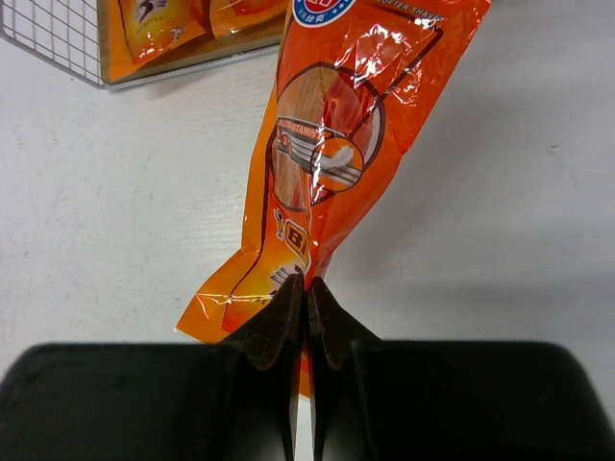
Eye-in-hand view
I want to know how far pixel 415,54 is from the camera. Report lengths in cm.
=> 11.2 centimetres.
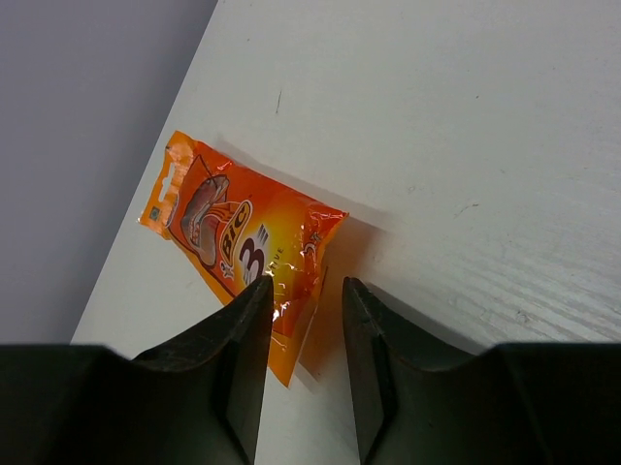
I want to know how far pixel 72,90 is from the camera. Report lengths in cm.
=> 37.3 centimetres.
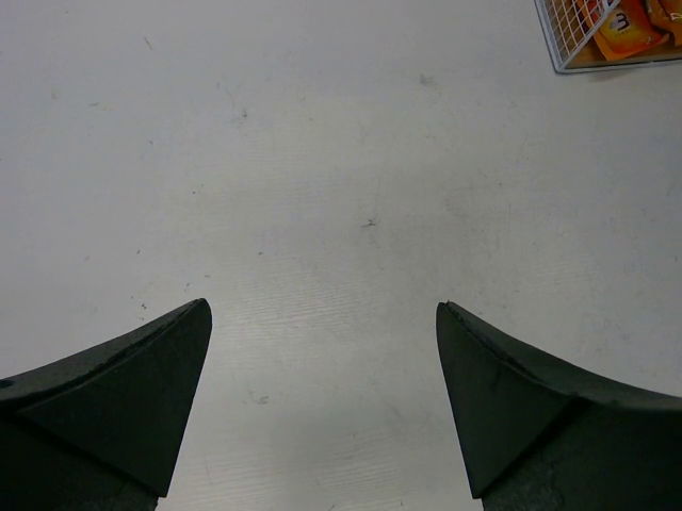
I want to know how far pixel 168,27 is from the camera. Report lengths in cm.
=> 43.9 centimetres.
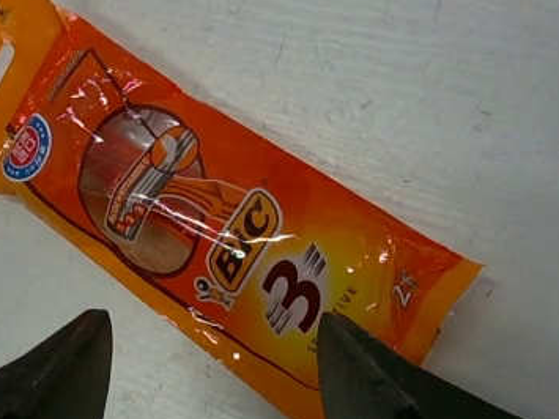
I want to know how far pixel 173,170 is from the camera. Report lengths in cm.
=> 19.9 centimetres.
